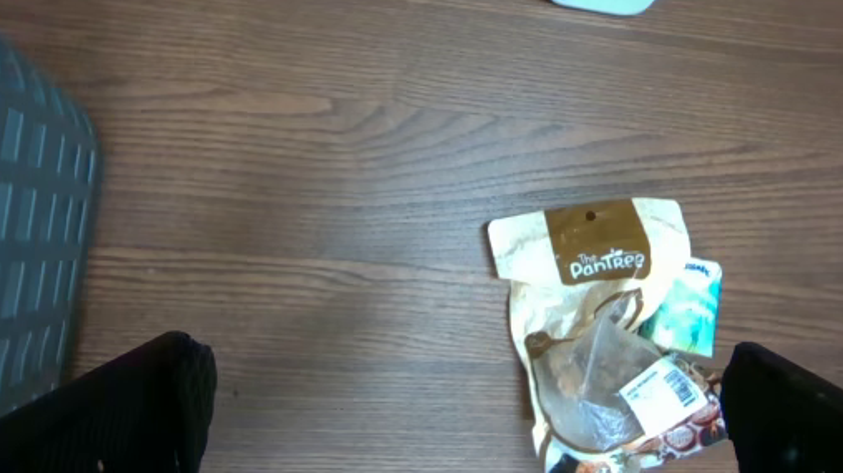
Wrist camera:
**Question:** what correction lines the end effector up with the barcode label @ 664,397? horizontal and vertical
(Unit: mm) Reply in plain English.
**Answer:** It needs 140 mm to the right and 226 mm down.

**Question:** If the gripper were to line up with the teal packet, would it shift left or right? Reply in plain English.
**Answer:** Right!

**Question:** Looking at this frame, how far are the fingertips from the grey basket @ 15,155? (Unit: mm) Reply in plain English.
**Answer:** Approximately 268 mm.

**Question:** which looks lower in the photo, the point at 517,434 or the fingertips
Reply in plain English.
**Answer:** The point at 517,434 is lower in the photo.

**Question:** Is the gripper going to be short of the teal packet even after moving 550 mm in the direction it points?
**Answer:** No.

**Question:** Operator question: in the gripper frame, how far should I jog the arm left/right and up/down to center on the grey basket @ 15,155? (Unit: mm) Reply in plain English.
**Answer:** The sideways and vertical offset from the gripper's axis to the grey basket @ 15,155 is 212 mm to the left and 30 mm down.

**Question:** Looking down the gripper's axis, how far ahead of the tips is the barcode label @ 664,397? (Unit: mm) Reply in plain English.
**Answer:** 194 mm in the pointing direction.

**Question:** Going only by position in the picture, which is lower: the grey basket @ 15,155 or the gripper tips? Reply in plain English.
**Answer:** The gripper tips are lower in the picture.

